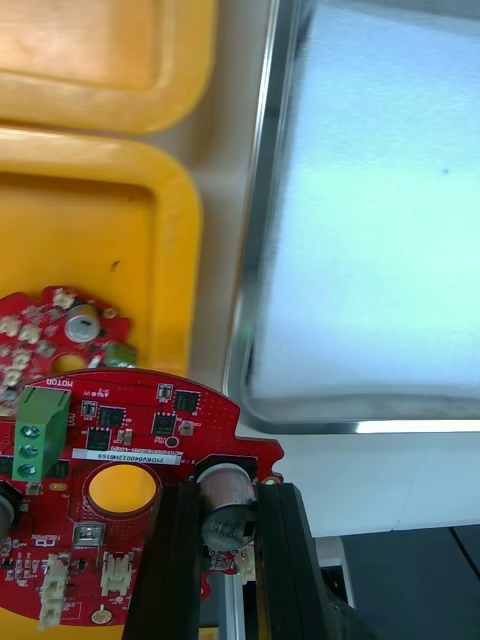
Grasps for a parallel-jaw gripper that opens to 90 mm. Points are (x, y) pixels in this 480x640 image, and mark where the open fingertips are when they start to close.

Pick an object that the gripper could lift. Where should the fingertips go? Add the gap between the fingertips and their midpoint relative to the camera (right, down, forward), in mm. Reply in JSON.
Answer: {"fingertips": [[83, 344], [84, 289]], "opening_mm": 32, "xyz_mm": [-79, 4, 211]}

